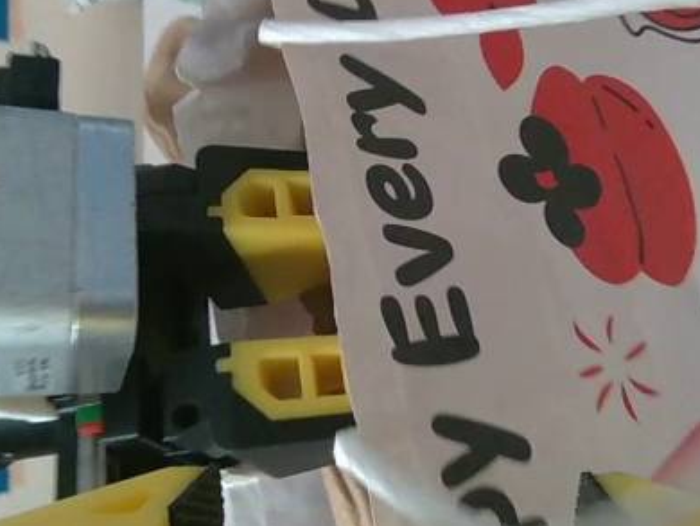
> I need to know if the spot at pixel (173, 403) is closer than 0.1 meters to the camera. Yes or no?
no
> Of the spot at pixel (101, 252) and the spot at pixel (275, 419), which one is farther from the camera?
the spot at pixel (275, 419)
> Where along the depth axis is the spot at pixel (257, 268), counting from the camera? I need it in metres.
approximately 0.206 meters
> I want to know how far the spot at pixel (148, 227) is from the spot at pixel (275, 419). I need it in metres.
approximately 0.060 meters
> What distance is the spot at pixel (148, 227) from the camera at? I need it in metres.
approximately 0.185 meters
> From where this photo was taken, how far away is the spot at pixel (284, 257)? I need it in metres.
approximately 0.202 meters
